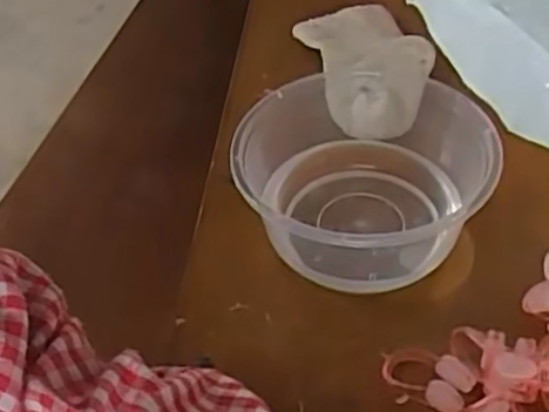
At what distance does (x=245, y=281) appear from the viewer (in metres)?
0.36

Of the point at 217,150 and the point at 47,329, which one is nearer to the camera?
the point at 47,329

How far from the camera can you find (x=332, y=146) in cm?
39.4

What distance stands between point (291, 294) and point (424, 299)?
2.41 inches

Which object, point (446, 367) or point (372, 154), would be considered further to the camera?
point (372, 154)

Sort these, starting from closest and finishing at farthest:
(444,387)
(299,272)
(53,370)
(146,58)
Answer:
(53,370), (444,387), (299,272), (146,58)

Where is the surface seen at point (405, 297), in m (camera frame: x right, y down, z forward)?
(0.060, 0.043, 0.357)

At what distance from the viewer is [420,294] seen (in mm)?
357

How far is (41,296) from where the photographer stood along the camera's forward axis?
0.29 metres

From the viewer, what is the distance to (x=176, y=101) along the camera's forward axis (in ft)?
2.68

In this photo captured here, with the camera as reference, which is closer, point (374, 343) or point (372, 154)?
point (374, 343)

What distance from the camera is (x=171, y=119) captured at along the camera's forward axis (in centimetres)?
80.6

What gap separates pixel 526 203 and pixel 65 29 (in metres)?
1.54

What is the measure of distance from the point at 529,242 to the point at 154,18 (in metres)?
0.68

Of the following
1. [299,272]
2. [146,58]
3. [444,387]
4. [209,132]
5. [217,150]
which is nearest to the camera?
[444,387]

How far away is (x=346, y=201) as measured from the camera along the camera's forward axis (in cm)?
38.3

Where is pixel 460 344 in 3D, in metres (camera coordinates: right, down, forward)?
(0.078, 0.058, 0.326)

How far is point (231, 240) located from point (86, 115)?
539 mm

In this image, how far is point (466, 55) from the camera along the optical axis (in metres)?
0.37

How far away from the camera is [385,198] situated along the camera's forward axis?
0.38m

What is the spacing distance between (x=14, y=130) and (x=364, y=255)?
1305mm

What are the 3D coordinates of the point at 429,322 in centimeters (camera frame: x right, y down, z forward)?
(7.0, 5.2, 34.8)

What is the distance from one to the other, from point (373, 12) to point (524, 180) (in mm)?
173
